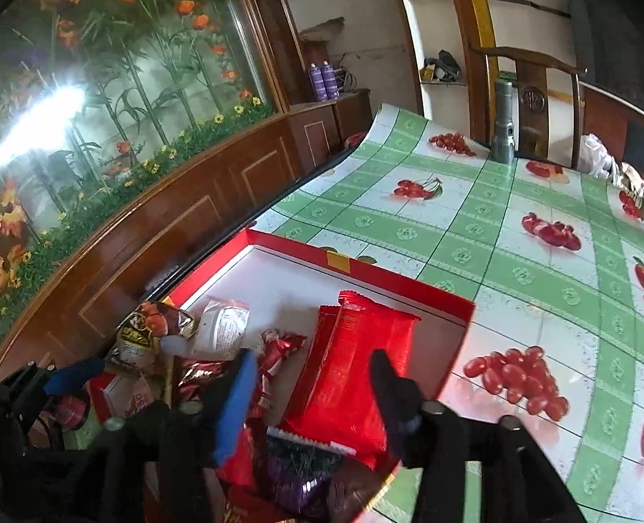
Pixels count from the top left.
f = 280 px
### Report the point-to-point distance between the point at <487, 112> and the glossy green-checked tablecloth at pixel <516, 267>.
~1.197 meters

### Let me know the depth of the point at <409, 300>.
~0.210 meters

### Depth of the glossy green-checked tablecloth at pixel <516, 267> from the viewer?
~0.223 meters

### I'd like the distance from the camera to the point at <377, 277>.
~0.223 meters

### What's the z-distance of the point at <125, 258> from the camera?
~0.779 meters

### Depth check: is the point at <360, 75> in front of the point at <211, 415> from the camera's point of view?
nope

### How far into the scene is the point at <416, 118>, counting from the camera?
~0.464 meters

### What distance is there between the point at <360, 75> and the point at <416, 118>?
~1.240 meters

